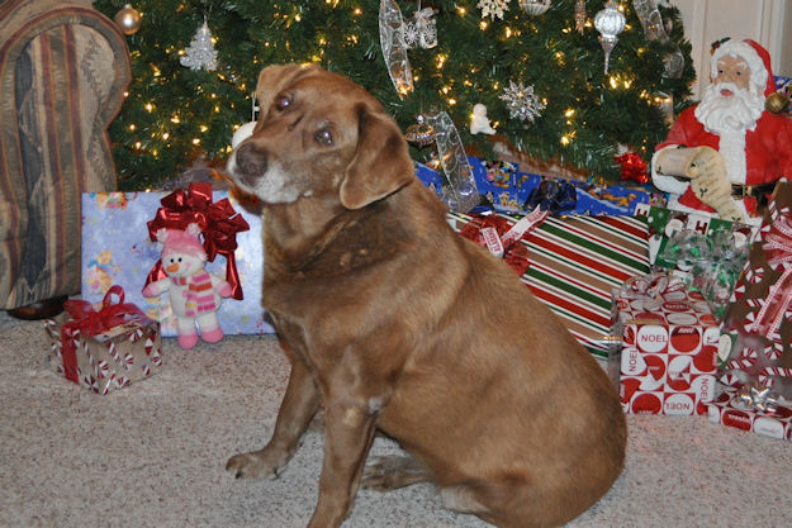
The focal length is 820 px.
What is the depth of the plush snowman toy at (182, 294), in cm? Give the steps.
Edge pixels: (156, 232), (215, 343)
True size ≈ 39.7 cm
Apparent size = sqrt((215 - 156)^2 + (343 - 232)^2) = 126 px
Depth = focal length * true size / apparent size = 820 * 39.7 / 126 = 258.4 cm
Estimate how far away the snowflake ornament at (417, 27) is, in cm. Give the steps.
Edge pixels: (424, 7), (424, 49)
True size ≈ 13.7 cm
Apparent size = 49 - 7 = 42 px
Depth = focal length * true size / apparent size = 820 * 13.7 / 42 = 267.5 cm
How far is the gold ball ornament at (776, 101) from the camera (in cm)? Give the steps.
Edge pixels: (765, 103), (790, 103)
True size ≈ 8.8 cm
Apparent size = 790 - 765 = 25 px
Depth = focal length * true size / apparent size = 820 * 8.8 / 25 = 288.6 cm
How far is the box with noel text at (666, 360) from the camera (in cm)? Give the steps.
Edge pixels: (665, 292), (665, 414)
True size ≈ 34.3 cm
Apparent size = 414 - 292 = 122 px
Depth = focal length * true size / apparent size = 820 * 34.3 / 122 = 230.5 cm
